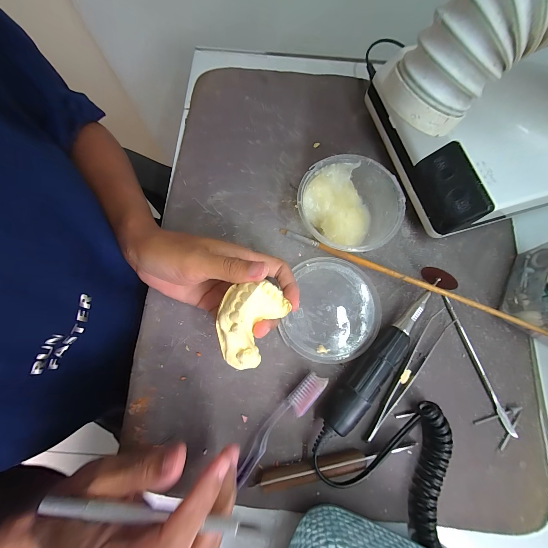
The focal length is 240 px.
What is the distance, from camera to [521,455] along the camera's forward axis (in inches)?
8.52

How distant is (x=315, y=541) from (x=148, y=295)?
0.241 m

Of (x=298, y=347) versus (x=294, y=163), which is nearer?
(x=298, y=347)

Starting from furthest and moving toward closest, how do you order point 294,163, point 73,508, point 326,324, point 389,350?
1. point 294,163
2. point 326,324
3. point 389,350
4. point 73,508

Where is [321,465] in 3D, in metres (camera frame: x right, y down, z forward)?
(0.040, 0.163, 0.203)

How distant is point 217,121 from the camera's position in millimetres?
299

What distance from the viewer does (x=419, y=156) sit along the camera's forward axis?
233mm

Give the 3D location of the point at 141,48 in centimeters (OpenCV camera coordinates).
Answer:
(-26.4, -44.8, 47.2)

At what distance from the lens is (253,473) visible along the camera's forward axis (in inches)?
8.23

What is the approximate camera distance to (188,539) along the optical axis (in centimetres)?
12.3

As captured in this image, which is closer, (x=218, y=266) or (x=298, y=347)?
(x=218, y=266)

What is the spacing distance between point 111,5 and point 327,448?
72.6 centimetres

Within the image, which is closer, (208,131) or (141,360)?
(141,360)

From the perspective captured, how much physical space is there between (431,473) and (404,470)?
2.2 cm

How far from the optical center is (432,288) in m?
0.230

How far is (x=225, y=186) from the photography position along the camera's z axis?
27.8cm

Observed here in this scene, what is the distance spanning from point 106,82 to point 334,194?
650 millimetres

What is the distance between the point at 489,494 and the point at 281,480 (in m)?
0.186

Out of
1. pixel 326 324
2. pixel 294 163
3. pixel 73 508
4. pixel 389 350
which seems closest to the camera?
pixel 73 508

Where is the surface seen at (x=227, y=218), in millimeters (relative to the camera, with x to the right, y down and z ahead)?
(-53, -62, 268)

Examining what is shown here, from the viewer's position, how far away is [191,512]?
126 mm

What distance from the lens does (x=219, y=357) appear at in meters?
0.234

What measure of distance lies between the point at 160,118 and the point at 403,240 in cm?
67.8
